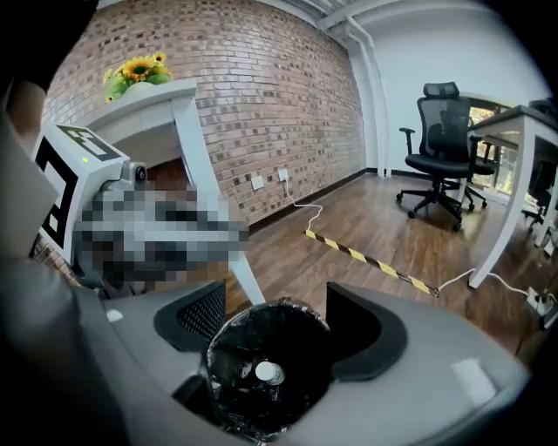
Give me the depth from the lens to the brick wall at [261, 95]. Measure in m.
0.730 m.
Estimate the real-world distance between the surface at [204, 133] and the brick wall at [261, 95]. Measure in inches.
19.7 in.
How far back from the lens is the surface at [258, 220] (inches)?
39.5 in.
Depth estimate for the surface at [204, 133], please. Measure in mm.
630 mm.
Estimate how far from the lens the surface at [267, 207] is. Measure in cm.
102.0 cm.
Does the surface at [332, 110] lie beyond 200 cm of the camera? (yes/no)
No.
